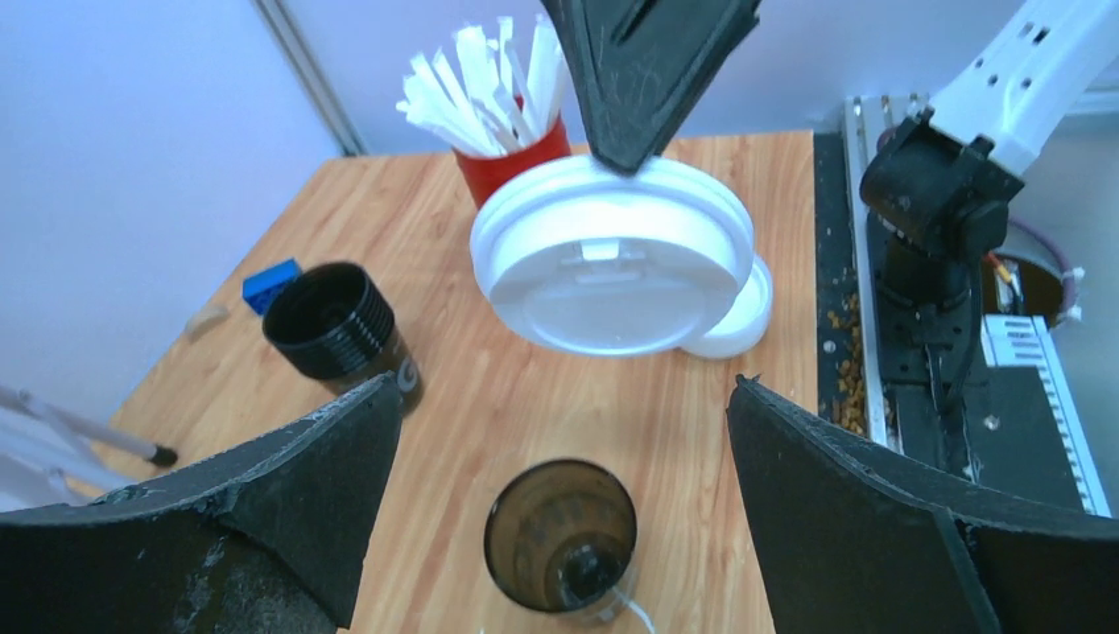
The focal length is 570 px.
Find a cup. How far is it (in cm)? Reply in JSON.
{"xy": [355, 320], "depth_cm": 42.2}
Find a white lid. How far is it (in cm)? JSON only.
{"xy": [611, 254], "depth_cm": 15.2}
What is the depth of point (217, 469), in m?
0.09
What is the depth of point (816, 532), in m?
0.10
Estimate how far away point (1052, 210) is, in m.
0.51
